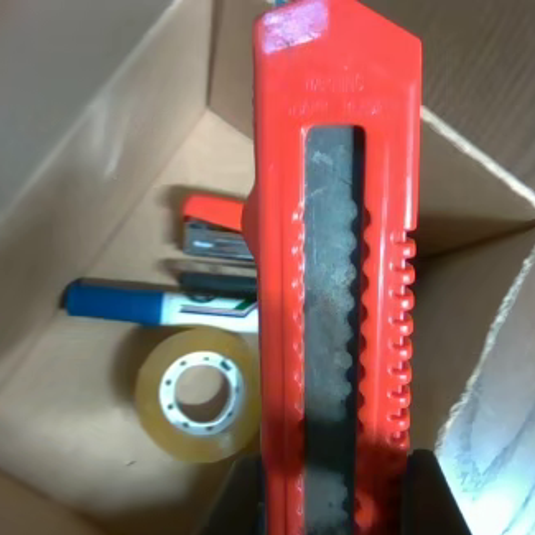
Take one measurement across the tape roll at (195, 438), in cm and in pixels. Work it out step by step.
Real size ≈ 5.5 cm
Edges: (197, 330), (197, 461)
Apparent size = 461 − 330 = 131 px
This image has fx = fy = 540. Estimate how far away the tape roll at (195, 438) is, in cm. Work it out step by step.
Distance = focal length × real size ÷ apparent size = 540 × 5.5 ÷ 131 = 22.7 cm
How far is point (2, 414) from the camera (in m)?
0.22
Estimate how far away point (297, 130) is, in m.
0.07
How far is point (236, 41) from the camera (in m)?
0.18
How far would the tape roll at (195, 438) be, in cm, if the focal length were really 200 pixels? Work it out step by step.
Distance = focal length × real size ÷ apparent size = 200 × 5.5 ÷ 131 = 8.4 cm
